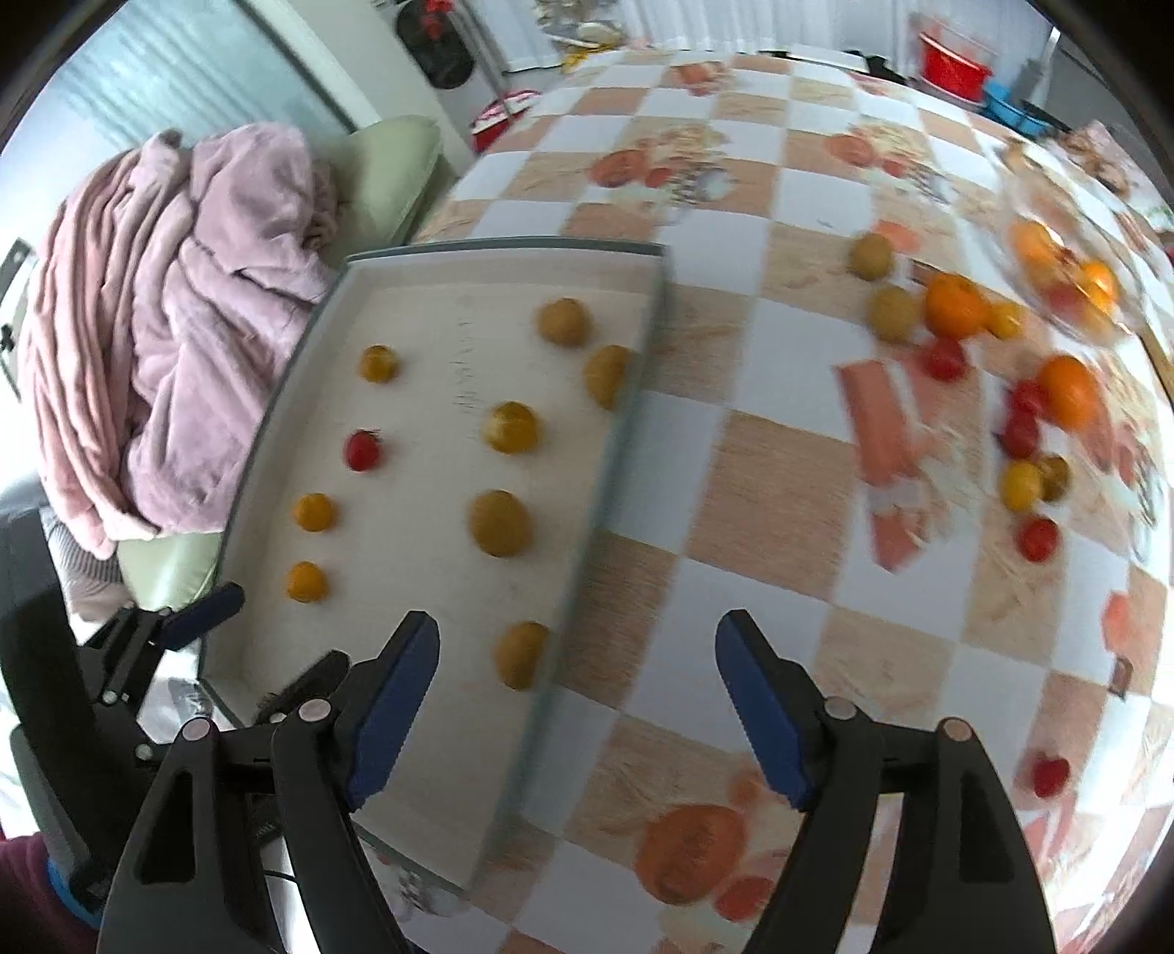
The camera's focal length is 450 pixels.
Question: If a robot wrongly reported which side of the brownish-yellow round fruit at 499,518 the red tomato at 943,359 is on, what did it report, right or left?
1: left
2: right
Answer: 1

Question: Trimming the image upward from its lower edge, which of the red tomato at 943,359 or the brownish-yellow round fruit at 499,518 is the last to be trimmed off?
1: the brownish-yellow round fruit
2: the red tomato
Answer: 2

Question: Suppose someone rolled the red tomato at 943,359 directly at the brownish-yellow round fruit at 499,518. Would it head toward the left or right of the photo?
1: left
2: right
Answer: 1

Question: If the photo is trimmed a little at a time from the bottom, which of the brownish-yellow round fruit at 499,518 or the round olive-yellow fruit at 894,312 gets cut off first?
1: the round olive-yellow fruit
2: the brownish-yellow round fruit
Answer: 2

